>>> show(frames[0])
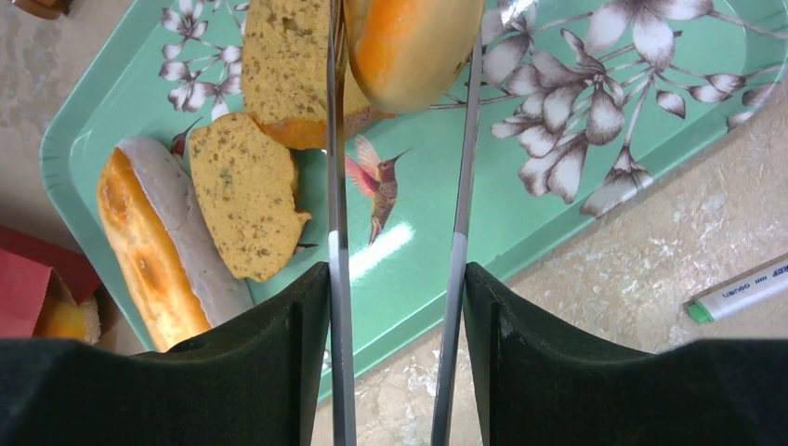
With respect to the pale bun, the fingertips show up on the right side of the frame.
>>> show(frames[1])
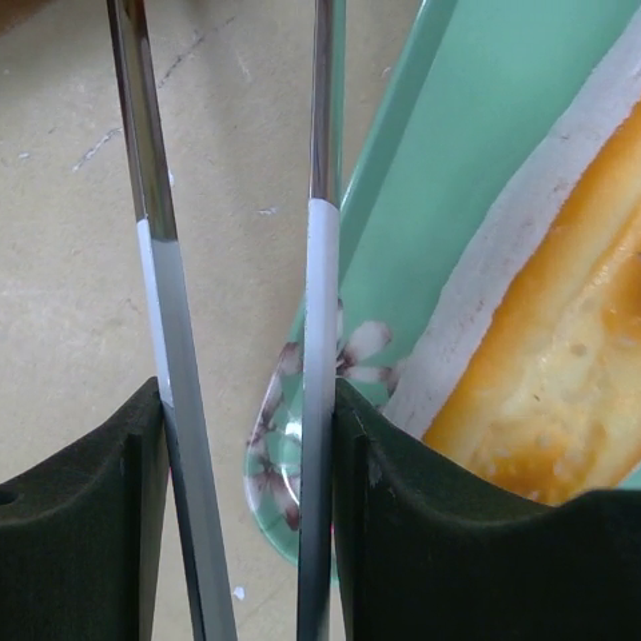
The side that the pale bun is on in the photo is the right.
